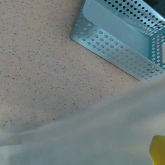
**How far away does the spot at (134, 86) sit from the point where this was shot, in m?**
0.469m

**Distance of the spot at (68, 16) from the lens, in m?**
0.428m

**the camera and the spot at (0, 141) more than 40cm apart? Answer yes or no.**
No

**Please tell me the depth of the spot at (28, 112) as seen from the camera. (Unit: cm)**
28.7cm

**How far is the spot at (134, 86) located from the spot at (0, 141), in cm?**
36.2cm

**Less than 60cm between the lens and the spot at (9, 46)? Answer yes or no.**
Yes

